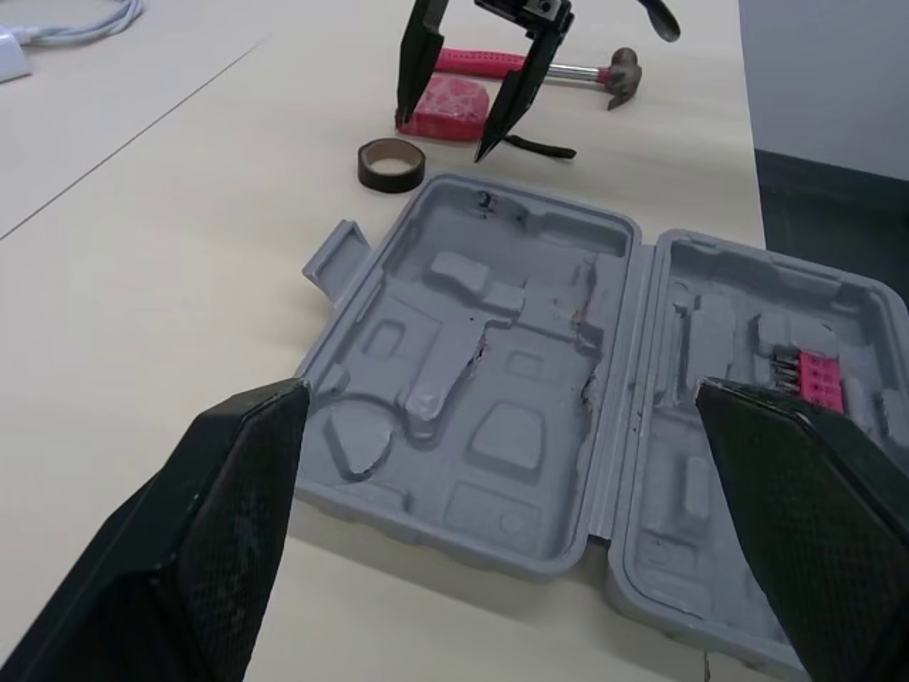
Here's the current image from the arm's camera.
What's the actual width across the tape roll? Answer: 4.0 centimeters
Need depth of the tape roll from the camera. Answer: 35.8 centimeters
